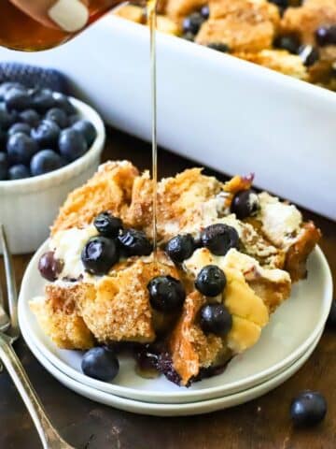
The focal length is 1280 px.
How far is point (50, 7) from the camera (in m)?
0.540
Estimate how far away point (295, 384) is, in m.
0.628
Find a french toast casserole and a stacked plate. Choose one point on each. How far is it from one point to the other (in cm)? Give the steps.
French toast casserole: pixel (184, 276), depth ≈ 62.5 cm
Stacked plate: pixel (209, 392), depth ≈ 59.5 cm
Gap across the image ≈ 5.4 cm
Depth gap = 62.5 − 59.5 = 3.0 cm
Total distance = √(gap across the image² + depth gap²) = √(5.4² + 3.0²) = 6.2 cm
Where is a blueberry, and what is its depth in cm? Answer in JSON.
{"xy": [219, 238], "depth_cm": 62.9}
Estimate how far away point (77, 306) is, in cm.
61.4
